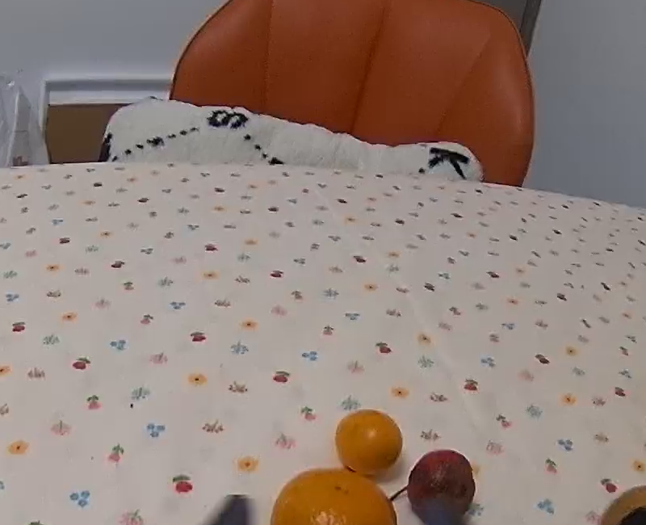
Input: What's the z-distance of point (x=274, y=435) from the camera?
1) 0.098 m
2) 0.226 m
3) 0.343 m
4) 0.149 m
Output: 2
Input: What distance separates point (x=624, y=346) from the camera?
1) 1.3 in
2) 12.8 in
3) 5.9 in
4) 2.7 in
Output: 2
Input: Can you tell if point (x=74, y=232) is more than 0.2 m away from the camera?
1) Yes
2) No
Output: 1
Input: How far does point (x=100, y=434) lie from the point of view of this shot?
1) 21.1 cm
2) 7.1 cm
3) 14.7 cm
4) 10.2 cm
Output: 1
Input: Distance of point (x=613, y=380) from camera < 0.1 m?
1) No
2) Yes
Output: 1
